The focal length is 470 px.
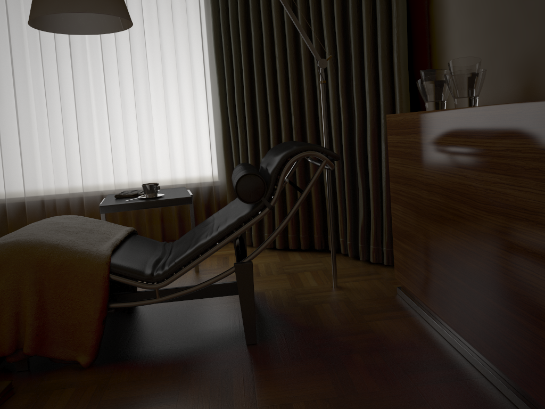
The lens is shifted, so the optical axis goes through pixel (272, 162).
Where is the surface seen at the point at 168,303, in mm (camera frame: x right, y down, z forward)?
(-541, 738, 2458)

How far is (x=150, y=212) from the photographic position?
3665 millimetres

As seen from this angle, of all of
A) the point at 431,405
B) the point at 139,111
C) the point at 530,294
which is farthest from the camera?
the point at 139,111

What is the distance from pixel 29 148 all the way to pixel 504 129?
332 centimetres

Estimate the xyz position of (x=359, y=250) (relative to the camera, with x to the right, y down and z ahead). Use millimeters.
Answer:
(537, 542, 2903)

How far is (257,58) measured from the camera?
10.7ft

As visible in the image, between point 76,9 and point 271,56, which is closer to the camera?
point 76,9

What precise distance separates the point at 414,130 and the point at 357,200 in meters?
1.10

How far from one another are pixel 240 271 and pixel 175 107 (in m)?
2.07

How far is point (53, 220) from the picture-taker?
2.23 meters

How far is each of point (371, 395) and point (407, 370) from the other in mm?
206

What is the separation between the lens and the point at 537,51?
1.82 meters

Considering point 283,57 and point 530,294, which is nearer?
point 530,294

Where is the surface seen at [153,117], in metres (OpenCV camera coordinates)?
(-0.92, -0.34, 3.65)

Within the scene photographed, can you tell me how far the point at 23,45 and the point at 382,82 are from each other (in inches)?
104

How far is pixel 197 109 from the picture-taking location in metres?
3.64

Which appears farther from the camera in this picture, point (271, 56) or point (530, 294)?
point (271, 56)

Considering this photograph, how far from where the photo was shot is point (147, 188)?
2703 millimetres

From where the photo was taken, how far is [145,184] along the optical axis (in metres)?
2.77

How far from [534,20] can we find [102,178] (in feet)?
9.96

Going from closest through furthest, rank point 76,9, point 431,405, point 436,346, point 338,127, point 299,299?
point 431,405, point 436,346, point 76,9, point 299,299, point 338,127

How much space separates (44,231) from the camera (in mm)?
1990

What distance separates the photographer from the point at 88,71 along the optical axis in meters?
3.56
